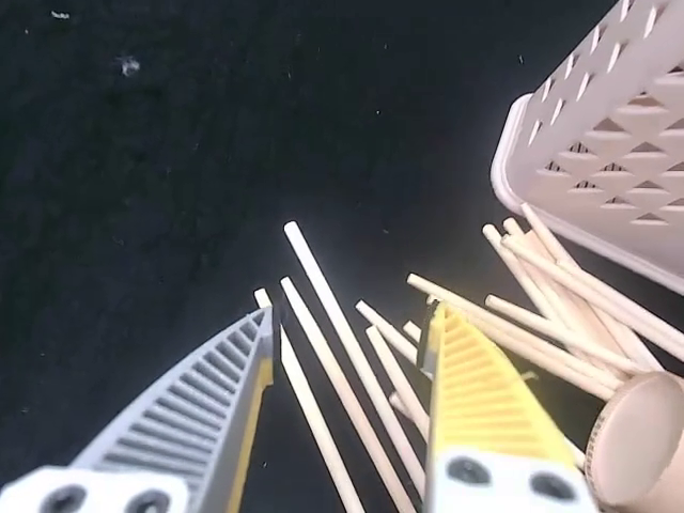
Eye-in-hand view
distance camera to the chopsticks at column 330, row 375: 19 cm
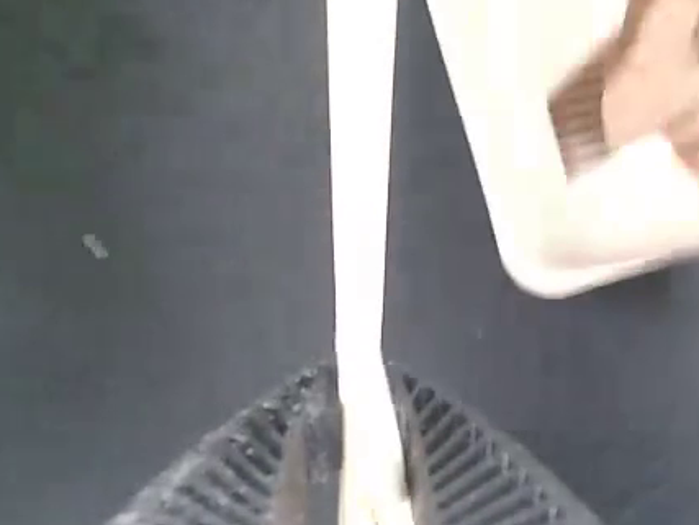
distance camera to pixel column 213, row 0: 24 cm
